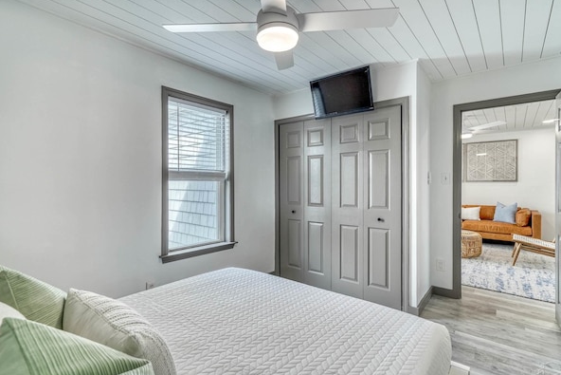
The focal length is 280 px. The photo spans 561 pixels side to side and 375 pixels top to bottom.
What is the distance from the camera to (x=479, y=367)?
6.36 feet

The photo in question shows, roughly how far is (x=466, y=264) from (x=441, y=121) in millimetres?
2532

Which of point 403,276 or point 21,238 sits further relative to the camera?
point 403,276

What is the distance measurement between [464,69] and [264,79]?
2084 mm

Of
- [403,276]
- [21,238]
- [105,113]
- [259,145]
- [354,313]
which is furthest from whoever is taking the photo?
[259,145]

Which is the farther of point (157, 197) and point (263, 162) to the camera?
point (263, 162)

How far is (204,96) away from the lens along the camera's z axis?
9.72 feet

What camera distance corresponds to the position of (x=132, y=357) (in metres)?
0.66

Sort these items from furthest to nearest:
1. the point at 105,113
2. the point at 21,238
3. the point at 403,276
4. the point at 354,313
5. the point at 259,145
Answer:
the point at 259,145 → the point at 403,276 → the point at 105,113 → the point at 21,238 → the point at 354,313

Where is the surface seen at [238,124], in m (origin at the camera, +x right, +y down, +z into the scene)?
(-0.49, -0.73, 3.32)

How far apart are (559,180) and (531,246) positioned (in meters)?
2.12

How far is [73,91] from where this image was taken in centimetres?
210

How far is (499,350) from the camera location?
2122 mm

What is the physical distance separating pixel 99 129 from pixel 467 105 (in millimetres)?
3519

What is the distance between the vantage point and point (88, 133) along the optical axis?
2.17 metres

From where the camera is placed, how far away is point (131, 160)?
2.41 meters

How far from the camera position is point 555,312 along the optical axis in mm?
2543

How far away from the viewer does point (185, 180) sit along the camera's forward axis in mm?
2868

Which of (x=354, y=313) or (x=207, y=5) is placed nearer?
(x=354, y=313)

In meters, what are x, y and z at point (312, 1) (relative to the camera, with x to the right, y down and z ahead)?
(0.20, -1.18, 1.82)

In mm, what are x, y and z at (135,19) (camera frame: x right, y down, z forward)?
(-1029, -1196, 2066)

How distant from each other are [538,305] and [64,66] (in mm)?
4770

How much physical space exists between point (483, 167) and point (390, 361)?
6848 millimetres
